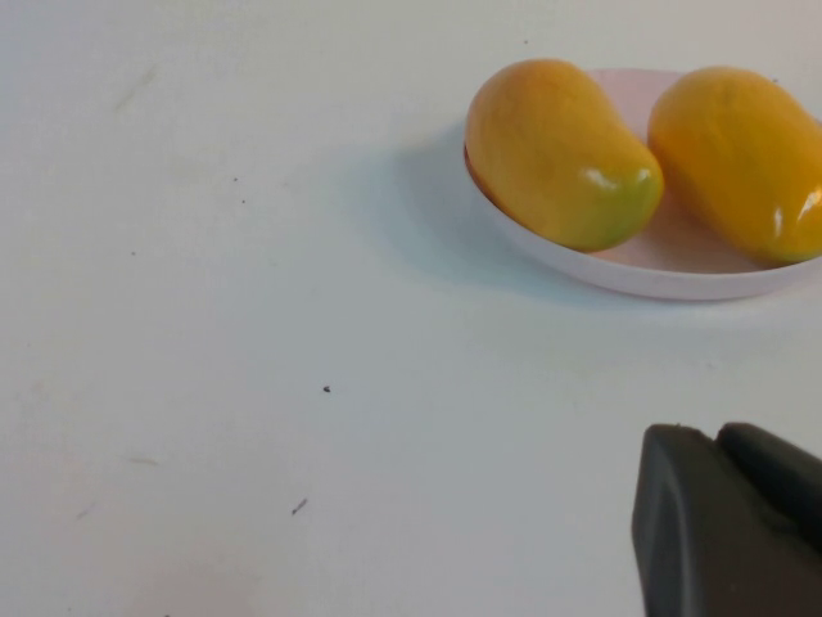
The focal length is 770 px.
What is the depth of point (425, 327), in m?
0.310
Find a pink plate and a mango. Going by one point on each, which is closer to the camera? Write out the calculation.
Pink plate: at (674, 260), depth ≈ 33.2 cm
Mango: at (555, 157), depth ≈ 29.9 cm
Depths: 29.9 < 33.2
Closer: mango
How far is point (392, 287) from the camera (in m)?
0.329
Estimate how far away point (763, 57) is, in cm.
48.8
